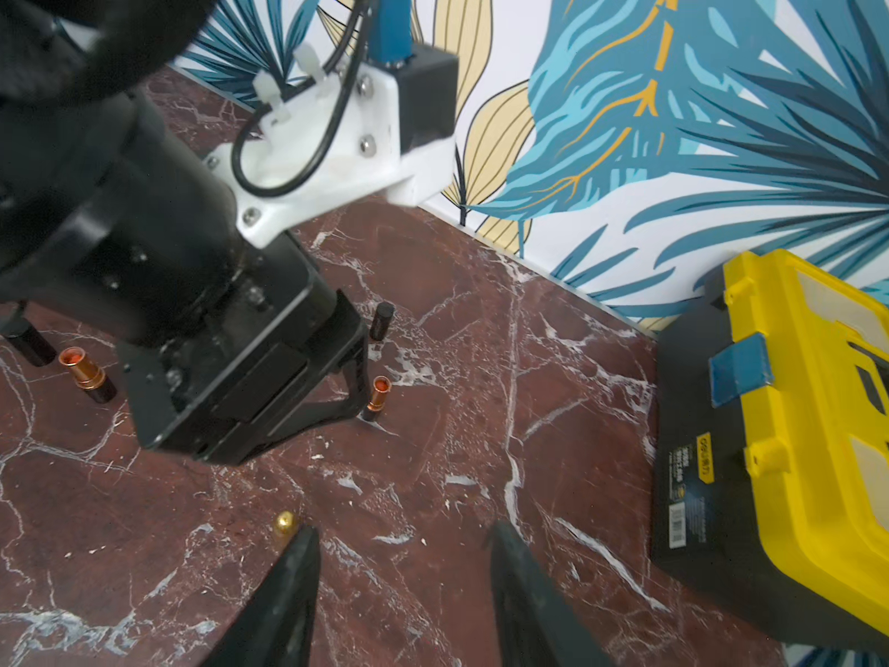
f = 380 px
To reach the dark cylinder at (x=30, y=343), the hand has to go left.
The approach-axis offset between the TCP and the dark cylinder at (x=30, y=343) is 219mm.
